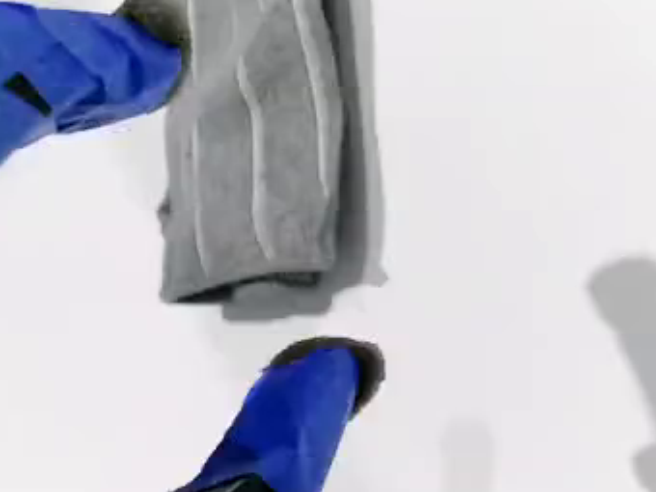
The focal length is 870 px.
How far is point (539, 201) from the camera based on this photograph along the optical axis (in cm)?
20.9

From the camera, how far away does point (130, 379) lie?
15.05 inches

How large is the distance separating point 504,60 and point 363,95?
55mm

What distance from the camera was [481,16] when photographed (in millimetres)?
226

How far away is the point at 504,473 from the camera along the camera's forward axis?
21.6cm

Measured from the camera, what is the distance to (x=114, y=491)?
0.392 meters

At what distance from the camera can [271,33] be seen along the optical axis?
28.1 cm

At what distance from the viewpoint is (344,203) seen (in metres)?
0.270

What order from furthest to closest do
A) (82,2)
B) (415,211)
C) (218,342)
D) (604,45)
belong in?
1. (82,2)
2. (218,342)
3. (415,211)
4. (604,45)

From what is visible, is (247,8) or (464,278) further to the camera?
(247,8)

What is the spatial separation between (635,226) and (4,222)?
0.397 m

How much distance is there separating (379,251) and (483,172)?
46 millimetres

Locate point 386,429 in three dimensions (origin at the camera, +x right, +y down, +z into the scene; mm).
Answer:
(17, 53, 252)

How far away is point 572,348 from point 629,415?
0.021 meters

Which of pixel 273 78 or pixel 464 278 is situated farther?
pixel 273 78

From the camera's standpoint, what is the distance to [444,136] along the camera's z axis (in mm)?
236

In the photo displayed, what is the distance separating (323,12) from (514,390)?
13.7 centimetres

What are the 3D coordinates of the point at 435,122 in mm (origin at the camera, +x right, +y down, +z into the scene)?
(29, -34, 239)

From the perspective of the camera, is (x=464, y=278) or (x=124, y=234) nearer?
(x=464, y=278)

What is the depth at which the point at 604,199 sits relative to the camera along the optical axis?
0.638 feet

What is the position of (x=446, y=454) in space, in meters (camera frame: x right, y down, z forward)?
(0.032, 0.056, 0.232)

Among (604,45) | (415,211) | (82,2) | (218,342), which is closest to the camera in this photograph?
(604,45)

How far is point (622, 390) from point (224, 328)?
6.69 inches
